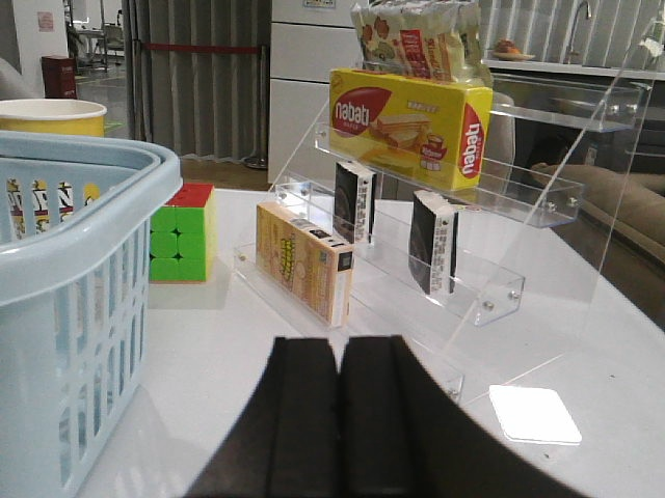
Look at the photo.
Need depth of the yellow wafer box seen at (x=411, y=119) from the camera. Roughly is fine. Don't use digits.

nineteen inches

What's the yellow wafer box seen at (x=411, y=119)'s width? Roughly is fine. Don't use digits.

four inches

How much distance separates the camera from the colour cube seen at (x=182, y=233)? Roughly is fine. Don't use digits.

twenty-two inches

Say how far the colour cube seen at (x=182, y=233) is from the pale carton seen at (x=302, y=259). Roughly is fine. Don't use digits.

five inches

